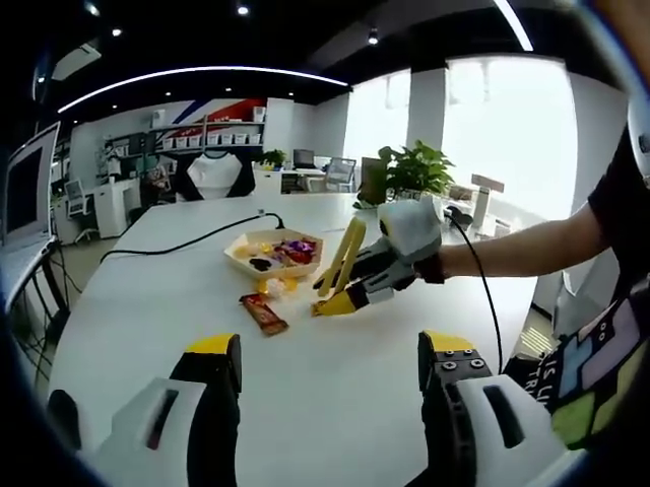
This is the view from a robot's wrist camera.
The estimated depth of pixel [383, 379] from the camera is 7.7 in.
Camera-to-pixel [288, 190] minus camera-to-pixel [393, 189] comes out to 100.1 in.
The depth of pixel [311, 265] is 14.7 in.
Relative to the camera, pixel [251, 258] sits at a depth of 16.7 in.
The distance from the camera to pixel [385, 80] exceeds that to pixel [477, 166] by 35.2 in.
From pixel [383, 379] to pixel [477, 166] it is 98.9 in.
